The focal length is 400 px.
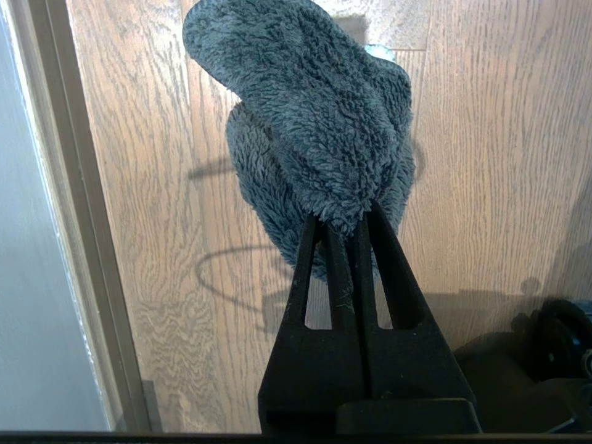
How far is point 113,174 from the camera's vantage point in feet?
1.580

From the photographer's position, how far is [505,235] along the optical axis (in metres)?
0.499

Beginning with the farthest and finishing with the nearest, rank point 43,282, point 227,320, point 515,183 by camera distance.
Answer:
point 227,320
point 515,183
point 43,282

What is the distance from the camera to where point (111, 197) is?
493mm

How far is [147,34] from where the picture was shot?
1.384 feet

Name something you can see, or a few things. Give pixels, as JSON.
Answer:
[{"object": "cloth", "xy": [315, 123]}]

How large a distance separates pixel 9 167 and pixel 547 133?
54.9cm

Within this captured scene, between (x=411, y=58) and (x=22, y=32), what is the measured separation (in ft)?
1.207

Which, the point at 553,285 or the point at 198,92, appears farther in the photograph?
the point at 553,285

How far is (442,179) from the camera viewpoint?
473 mm

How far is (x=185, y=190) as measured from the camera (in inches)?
19.24

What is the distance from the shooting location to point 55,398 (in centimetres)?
44.2

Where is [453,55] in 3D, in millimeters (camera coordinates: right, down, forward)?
(165, -175, 418)

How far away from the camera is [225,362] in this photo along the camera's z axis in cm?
59.1

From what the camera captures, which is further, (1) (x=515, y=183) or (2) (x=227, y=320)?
(2) (x=227, y=320)

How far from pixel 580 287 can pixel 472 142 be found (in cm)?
26.2

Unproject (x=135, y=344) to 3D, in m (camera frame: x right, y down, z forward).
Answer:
(-0.230, 0.177, 0.583)

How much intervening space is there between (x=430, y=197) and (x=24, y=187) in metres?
0.429
